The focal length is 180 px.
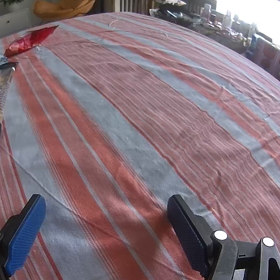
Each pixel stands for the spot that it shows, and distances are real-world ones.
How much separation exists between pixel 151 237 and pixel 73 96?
16.0 cm

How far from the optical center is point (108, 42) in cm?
31.4

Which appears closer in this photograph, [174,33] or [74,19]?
[174,33]

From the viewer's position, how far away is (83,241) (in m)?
0.10

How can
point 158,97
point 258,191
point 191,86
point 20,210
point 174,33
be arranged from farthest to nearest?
1. point 174,33
2. point 191,86
3. point 158,97
4. point 258,191
5. point 20,210

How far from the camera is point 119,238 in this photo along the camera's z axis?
0.10m

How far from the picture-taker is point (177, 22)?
2.225ft

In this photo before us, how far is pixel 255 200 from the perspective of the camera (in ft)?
0.43

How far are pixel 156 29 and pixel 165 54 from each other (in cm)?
18.2

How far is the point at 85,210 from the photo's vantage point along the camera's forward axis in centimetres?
11.1

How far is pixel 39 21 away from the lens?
1.98 metres

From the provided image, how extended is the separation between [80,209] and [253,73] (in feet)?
1.34

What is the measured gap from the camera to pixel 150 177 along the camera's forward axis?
0.14m

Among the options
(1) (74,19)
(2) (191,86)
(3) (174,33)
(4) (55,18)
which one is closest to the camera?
(2) (191,86)

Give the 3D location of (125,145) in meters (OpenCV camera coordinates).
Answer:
(-0.012, 0.004, 0.153)

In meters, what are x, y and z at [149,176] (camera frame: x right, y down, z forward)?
(0.007, 0.027, 0.136)

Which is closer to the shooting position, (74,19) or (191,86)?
(191,86)

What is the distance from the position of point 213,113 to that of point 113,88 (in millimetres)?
119

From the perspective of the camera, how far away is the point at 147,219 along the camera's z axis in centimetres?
11.3

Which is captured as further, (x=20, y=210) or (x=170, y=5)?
(x=170, y=5)

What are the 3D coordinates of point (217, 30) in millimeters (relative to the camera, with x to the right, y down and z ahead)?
(322, -417, 578)

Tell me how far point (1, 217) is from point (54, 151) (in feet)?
0.23

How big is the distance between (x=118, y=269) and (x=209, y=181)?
9.4cm
